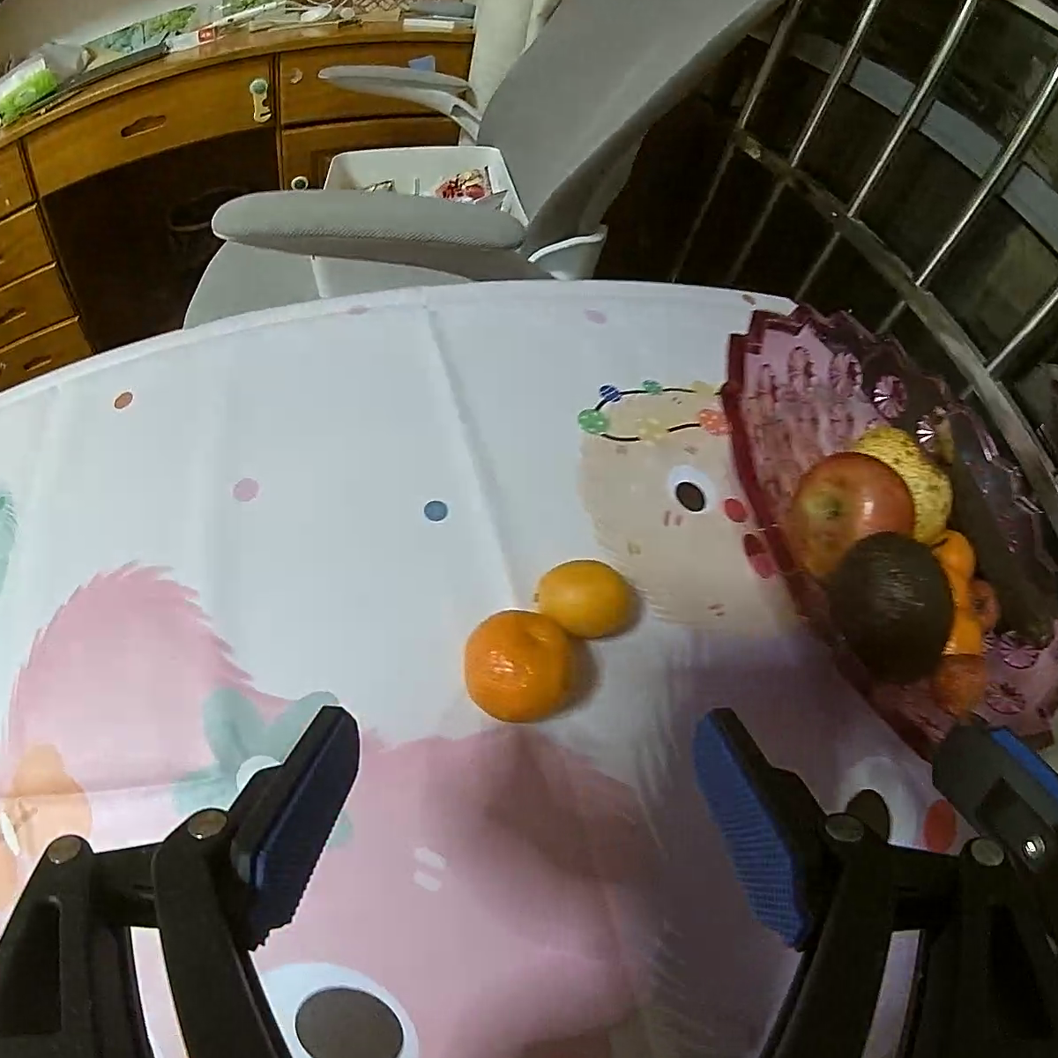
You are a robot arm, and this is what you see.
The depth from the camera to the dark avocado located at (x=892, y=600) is 16.5 cm.
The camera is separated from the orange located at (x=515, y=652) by 18.1 cm.
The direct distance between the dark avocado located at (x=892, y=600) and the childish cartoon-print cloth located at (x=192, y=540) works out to 28.6 cm.
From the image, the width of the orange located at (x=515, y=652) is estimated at 3.7 cm.
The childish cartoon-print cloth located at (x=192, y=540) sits 21.0 cm from the camera.
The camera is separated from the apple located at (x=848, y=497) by 21.1 cm.
